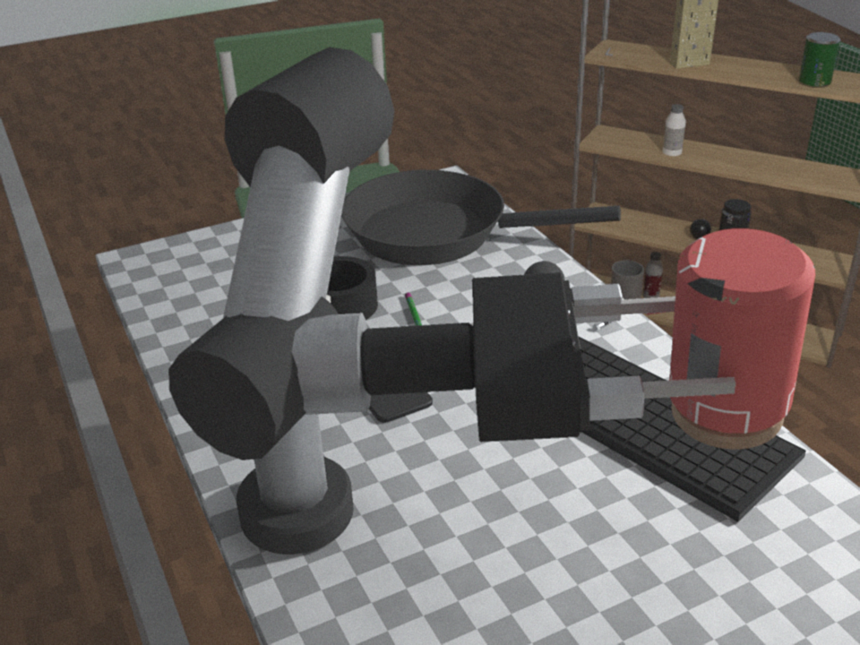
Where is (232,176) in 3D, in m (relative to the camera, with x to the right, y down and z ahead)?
(-0.744, -0.552, 3.703)

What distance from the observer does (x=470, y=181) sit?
4.960 ft

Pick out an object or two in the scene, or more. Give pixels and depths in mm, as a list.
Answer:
- jar (739,333): 598 mm

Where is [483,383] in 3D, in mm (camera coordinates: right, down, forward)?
(33, 38, 604)

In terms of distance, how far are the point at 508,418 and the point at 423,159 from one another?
3243 millimetres

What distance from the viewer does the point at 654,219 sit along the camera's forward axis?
2799mm

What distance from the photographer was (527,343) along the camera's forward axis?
2.070 feet

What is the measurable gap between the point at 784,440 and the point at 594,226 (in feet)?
5.861

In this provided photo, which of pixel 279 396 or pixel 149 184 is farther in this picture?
pixel 149 184

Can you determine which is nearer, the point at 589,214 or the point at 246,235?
the point at 246,235

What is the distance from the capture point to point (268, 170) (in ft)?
2.239

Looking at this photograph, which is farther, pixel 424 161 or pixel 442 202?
pixel 424 161

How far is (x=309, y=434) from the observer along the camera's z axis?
0.905 metres

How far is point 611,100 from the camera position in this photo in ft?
13.784

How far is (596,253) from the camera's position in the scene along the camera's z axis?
10.344ft

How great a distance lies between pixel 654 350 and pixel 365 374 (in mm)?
639

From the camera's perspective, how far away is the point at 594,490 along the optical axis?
3.301ft

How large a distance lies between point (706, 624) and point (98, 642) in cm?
146.6
